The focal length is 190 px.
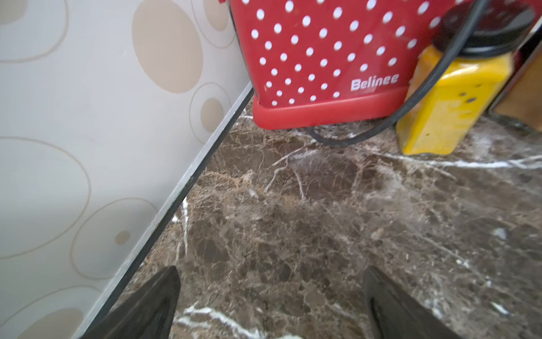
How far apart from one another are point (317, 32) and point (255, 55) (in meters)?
0.06

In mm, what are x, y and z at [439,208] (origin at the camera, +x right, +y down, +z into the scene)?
(145, 31, 161)

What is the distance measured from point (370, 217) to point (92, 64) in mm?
309

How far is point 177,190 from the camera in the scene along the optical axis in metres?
0.31

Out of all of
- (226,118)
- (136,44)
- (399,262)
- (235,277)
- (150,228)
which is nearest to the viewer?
(399,262)

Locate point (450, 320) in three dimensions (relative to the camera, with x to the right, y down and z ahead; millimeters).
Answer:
(120, 94, 125)

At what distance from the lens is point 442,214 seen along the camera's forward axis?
6.21 inches

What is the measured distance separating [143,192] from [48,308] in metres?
0.14

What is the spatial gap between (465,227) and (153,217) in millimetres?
360

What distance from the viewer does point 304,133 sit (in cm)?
24.5

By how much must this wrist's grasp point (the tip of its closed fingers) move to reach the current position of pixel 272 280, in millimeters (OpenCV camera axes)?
(3, 40, 70)

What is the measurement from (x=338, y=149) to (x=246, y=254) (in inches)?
5.78

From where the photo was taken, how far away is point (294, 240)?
178mm

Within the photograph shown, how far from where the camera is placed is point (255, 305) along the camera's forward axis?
159 mm

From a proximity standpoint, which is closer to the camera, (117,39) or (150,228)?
(117,39)

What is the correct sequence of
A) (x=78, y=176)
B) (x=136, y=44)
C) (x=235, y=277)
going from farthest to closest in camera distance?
(x=136, y=44), (x=78, y=176), (x=235, y=277)

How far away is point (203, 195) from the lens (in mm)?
235

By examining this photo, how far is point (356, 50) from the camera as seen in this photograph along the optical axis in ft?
0.55

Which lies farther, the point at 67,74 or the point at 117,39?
the point at 117,39

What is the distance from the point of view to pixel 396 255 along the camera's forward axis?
0.15 metres

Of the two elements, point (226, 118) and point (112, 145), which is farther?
point (226, 118)

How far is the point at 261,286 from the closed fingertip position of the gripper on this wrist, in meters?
0.08

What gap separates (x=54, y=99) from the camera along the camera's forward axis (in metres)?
0.18

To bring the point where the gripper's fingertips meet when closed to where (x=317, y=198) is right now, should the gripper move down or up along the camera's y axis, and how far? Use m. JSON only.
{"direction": "up", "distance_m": 0.023}

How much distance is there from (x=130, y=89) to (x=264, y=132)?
0.558 feet

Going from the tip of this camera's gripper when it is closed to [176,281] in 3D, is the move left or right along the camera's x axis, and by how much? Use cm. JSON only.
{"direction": "left", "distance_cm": 4.5}

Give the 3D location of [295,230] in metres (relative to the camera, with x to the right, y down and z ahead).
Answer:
(0.026, 0.055, 0.183)
